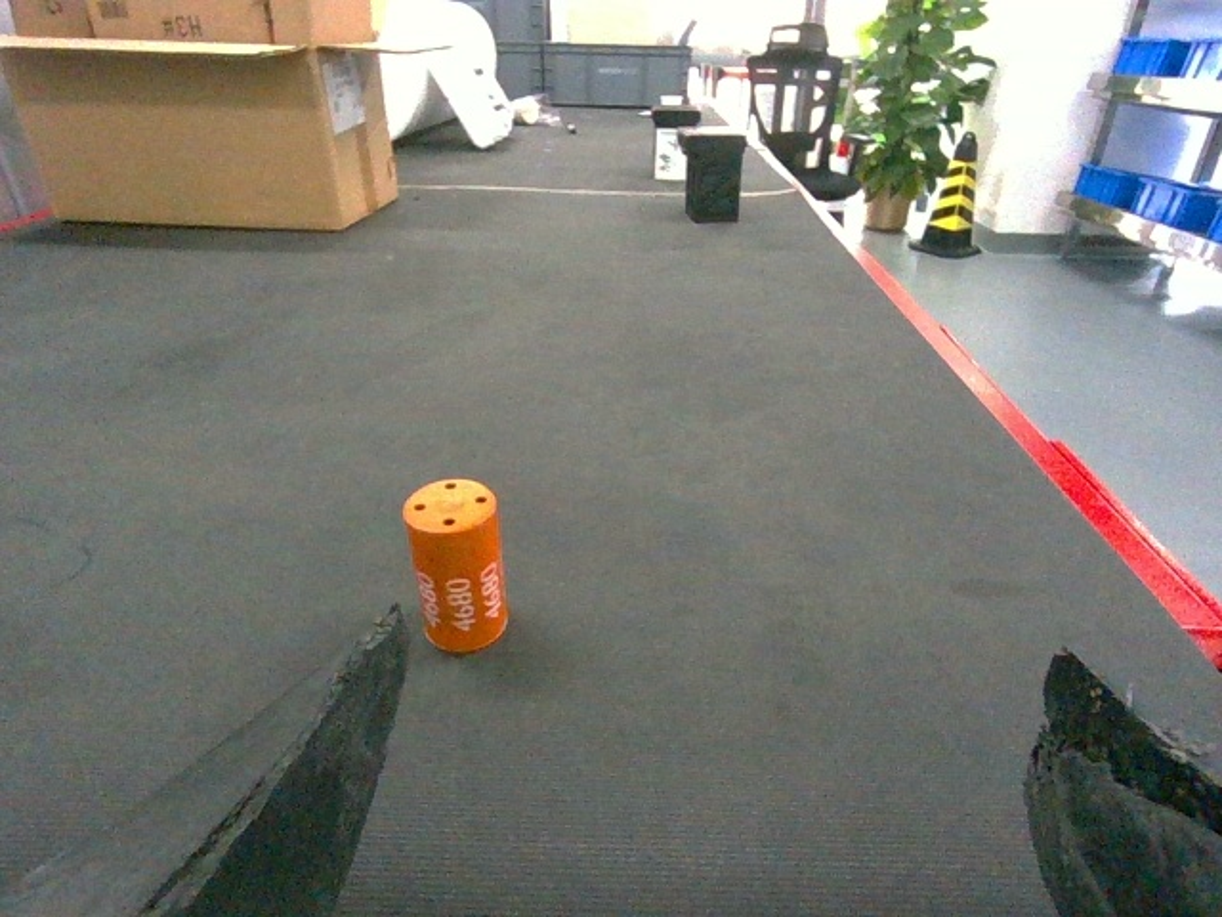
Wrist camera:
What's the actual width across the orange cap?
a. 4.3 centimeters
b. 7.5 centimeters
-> a
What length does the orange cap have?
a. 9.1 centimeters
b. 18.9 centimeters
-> a
